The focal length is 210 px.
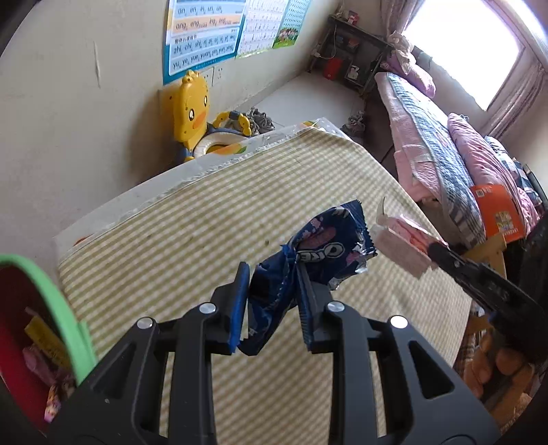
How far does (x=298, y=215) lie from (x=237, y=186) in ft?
0.273

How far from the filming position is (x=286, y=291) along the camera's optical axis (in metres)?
0.104

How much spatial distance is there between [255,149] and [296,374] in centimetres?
29.3

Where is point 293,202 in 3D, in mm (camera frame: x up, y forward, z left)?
(17, 269, -27)

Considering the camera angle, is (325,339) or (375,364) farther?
(375,364)

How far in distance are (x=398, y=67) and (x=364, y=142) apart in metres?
1.063

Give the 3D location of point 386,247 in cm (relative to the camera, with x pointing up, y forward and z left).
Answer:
(-3.4, 19.3, -11.8)

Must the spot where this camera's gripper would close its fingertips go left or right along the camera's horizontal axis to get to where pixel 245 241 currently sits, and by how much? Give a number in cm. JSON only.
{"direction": "left", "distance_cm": 2.9}

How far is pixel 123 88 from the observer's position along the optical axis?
0.321 m

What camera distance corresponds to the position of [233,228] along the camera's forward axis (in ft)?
0.746

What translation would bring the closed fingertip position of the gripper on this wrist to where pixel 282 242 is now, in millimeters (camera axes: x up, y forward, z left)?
(4, 104, -11)

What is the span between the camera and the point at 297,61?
1.410 meters

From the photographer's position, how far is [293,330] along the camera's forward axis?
0.613 feet

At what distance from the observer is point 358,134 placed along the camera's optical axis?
1.272 metres

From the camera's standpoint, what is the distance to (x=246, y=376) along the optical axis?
0.152m

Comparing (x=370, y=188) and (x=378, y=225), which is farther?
(x=370, y=188)

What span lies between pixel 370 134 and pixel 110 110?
1.407 m

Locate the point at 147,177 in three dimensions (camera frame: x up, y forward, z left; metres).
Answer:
(0.125, 0.602, 0.415)

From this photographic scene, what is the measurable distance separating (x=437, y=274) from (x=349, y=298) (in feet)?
0.692

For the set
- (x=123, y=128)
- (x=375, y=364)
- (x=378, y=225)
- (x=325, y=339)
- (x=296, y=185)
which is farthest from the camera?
(x=123, y=128)

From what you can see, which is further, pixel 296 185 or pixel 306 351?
pixel 296 185

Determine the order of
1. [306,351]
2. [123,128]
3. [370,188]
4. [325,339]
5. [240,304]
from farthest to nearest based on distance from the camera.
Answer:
[123,128]
[370,188]
[306,351]
[240,304]
[325,339]

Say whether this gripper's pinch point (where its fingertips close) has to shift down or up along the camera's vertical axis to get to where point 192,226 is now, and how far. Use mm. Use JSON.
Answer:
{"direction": "up", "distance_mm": 22}

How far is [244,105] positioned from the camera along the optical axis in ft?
3.400

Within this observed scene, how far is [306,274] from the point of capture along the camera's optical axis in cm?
10.3

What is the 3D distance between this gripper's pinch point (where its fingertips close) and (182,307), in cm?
10.7

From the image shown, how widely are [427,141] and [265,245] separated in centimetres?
63.1
